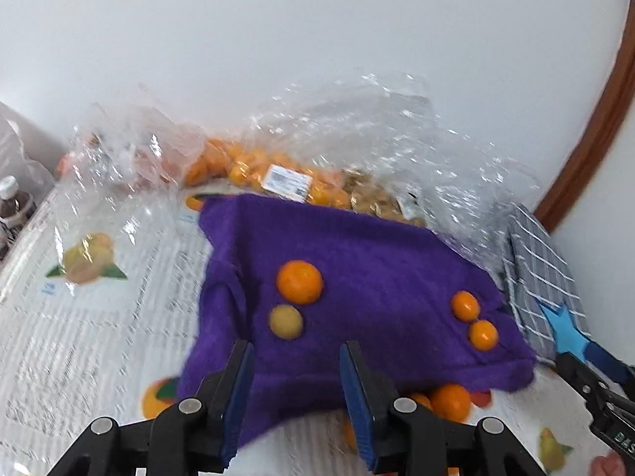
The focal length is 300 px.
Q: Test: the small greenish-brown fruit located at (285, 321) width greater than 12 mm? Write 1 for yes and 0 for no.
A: 1
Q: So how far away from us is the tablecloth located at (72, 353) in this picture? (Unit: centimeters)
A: 18.0 cm.
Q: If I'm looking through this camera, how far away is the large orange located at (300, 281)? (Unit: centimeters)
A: 25.6 cm.
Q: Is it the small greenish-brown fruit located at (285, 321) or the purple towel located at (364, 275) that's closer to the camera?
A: The small greenish-brown fruit.
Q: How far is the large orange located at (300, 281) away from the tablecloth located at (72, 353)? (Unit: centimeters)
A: 20.1 cm.
